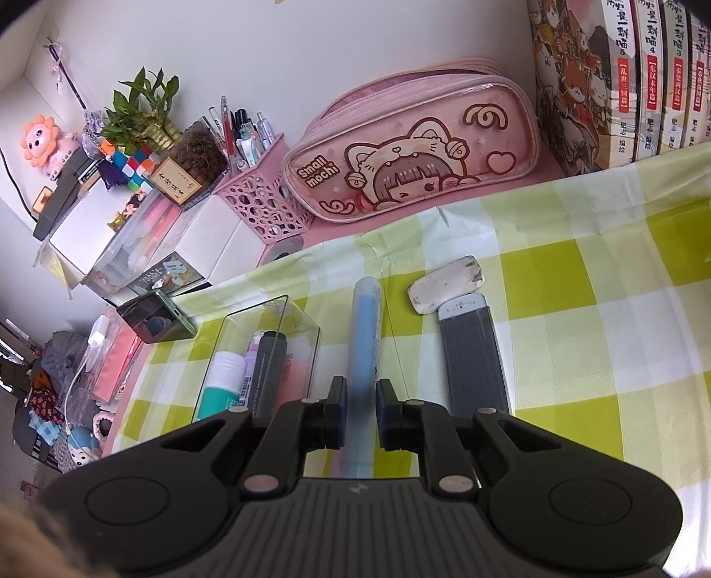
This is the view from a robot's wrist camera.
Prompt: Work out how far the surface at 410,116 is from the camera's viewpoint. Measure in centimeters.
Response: 21.2 cm

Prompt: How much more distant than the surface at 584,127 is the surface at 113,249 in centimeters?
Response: 13.1 cm

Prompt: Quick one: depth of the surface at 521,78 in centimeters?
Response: 22.7 cm

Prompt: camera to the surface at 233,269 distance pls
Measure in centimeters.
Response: 34.4 cm

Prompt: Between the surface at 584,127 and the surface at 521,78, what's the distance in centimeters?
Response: 12.8 cm

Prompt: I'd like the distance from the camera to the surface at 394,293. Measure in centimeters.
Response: 23.7 cm

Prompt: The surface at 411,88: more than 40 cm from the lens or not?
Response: nope

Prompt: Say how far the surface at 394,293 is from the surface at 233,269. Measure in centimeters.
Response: 19.7 cm

